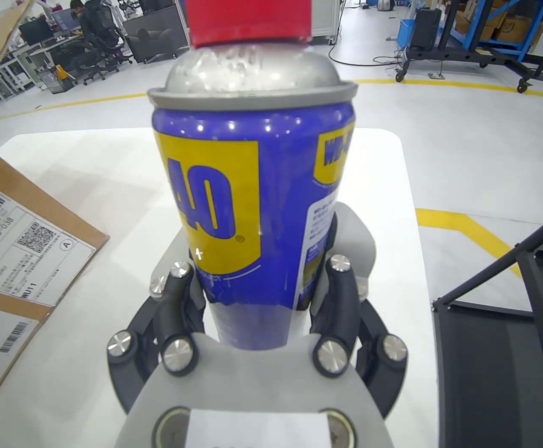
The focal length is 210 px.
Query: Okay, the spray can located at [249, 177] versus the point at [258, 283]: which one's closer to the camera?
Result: the spray can located at [249, 177]
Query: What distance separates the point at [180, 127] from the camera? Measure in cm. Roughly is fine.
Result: 5 cm
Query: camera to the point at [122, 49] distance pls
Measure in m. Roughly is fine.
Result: 3.53 m
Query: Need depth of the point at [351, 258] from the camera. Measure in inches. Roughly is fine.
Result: 4 in
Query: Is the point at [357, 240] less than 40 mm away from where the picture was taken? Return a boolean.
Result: false
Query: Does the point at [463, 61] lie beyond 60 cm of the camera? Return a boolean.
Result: true
